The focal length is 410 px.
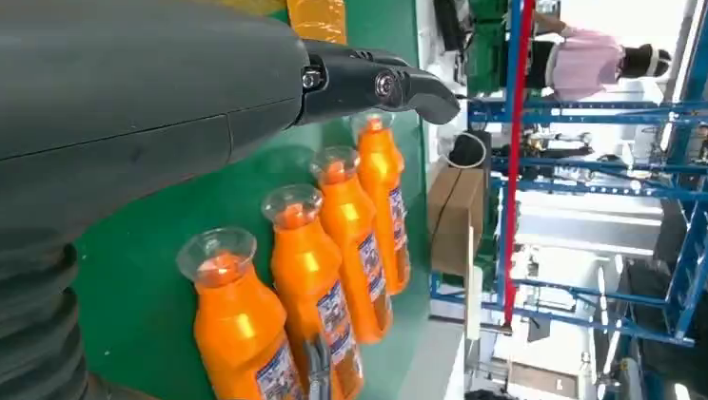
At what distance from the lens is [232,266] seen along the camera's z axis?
0.318 metres

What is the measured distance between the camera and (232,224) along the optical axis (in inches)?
14.95

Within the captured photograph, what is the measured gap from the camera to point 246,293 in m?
0.330

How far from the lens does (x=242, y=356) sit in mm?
325

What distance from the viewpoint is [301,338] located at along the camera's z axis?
0.422 m

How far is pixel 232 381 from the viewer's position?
332 millimetres

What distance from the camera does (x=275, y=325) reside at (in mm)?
348

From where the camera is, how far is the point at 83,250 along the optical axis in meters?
0.255

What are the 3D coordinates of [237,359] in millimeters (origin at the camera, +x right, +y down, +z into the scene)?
(-93, 128, 324)

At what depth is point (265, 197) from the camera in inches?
16.51
